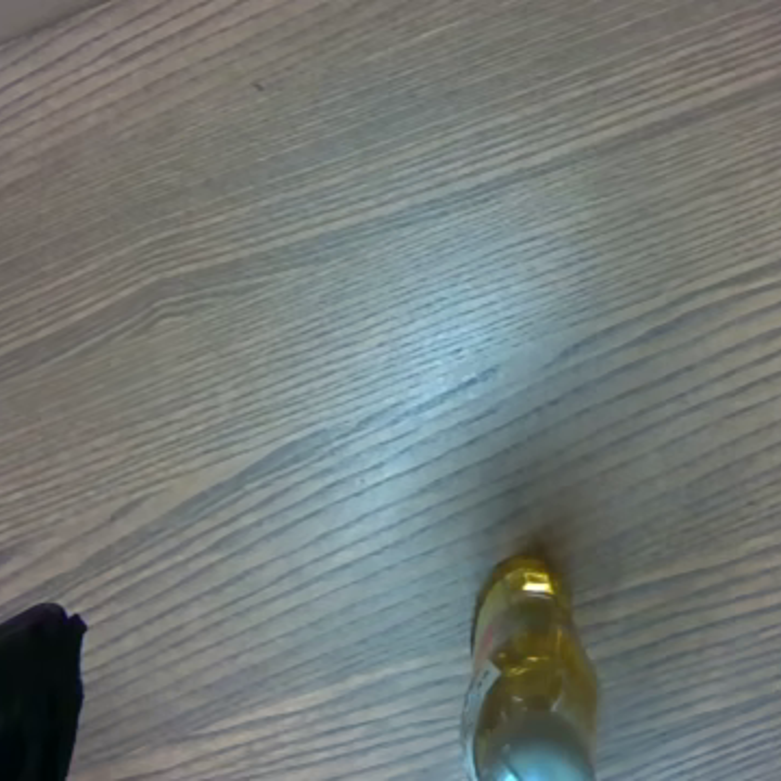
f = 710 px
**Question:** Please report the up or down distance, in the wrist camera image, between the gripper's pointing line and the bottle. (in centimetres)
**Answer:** 9.0 centimeters down

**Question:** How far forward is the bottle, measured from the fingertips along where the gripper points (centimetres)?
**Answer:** ~7.4 centimeters

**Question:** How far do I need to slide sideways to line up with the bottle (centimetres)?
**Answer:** 2.3 centimeters to the right

